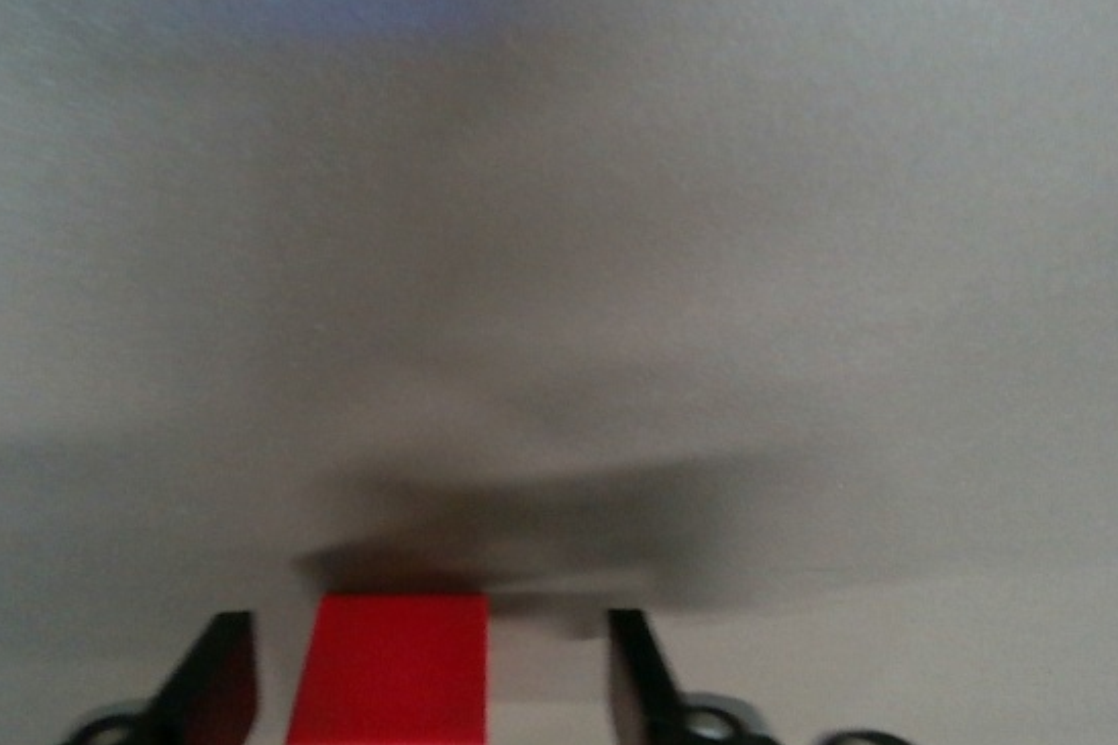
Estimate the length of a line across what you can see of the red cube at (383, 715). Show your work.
Actual size ≈ 3.5 cm
Endpoints: (292, 715), (486, 715)
Size in the image = 486 - 292 = 194 px
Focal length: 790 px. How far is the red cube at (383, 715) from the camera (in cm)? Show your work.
Depth = focal length · actual size / size in the image = 790 · 3.5 / 194 = 14.3 cm
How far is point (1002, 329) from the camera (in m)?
0.126
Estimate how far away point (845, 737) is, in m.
0.105
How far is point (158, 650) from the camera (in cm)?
16.8
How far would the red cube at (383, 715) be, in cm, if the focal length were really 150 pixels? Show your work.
Depth = focal length · actual size / size in the image = 150 · 3.5 / 194 = 2.7 cm
